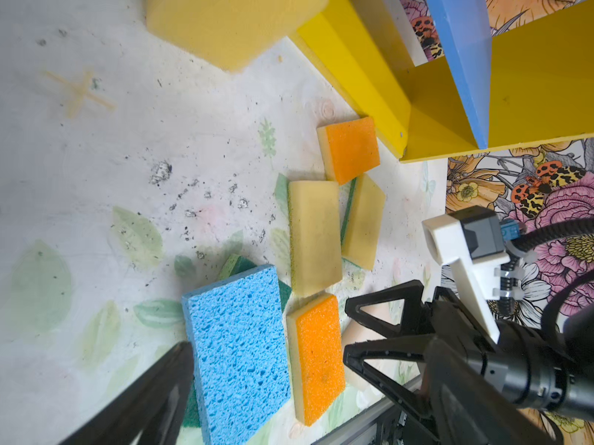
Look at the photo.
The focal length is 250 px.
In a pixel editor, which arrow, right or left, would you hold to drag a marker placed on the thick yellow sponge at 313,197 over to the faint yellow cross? left
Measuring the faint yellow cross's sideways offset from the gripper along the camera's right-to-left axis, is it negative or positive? positive
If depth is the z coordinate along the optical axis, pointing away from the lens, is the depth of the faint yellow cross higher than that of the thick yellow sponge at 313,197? no
